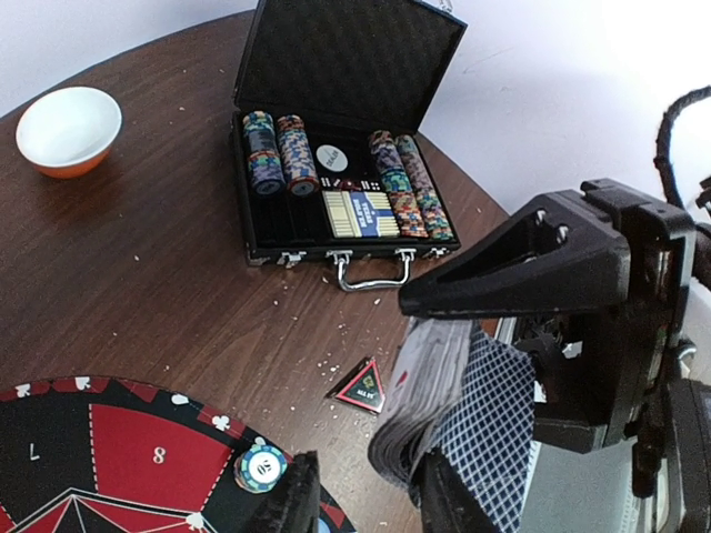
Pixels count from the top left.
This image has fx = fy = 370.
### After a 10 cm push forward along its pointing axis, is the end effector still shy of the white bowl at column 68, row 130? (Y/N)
Y

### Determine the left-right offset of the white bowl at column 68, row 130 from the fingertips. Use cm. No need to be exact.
left: 34 cm

